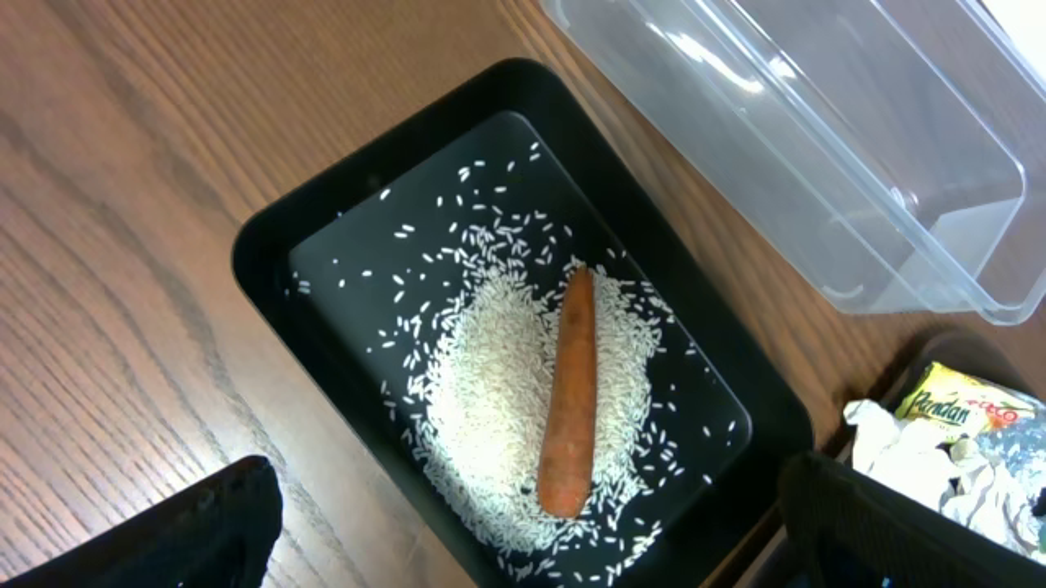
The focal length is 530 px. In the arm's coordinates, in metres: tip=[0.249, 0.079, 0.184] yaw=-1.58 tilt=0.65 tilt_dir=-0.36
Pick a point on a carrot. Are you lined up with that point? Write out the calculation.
Carrot: pixel (567, 448)
Spot straight below the gripper: (431, 409)
Offset right in the image ≈ 0.065 m
Offset up in the image ≈ -0.017 m
Image right, in the arm's axes = (cos(yaw), sin(yaw)) = (cos(-1.58), sin(-1.58)) = (-0.009, -1.000)
Image up, in the arm's axes = (-sin(yaw), cos(yaw)) = (1.000, -0.009)
Move = offset right × image right + offset up × image up = 0.065 × (-0.009, -1.000) + (-0.017) × (1.000, -0.009) = (-0.018, -0.065) m
New position = tip + move = (0.249, 0.079) + (-0.018, -0.065) = (0.231, 0.014) m
Distance to move = √((-0.018)² + (-0.065)²) = 0.067 m
Lined up (within 0.02 m)? 0.067 ≥ 0.02, so no
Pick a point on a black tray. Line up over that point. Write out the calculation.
Black tray: pixel (514, 108)
Spot straight below the gripper: (431, 409)
Offset right in the image ≈ 0.039 m
Offset up in the image ≈ 0.169 m
Image right, in the arm's axes = (cos(yaw), sin(yaw)) = (cos(-1.58), sin(-1.58)) = (-0.009, -1.000)
Image up, in the arm's axes = (-sin(yaw), cos(yaw)) = (1.000, -0.009)
Move = offset right × image right + offset up × image up = 0.039 × (-0.009, -1.000) + 0.169 × (1.000, -0.009) = (0.169, -0.041) m
New position = tip + move = (0.249, 0.079) + (0.169, -0.041) = (0.418, 0.038) m
Distance to move = √(0.169² + (-0.041)²) = 0.174 m
Lined up to begin with (within 0.02 m)? 0.174 ≥ 0.02, so no
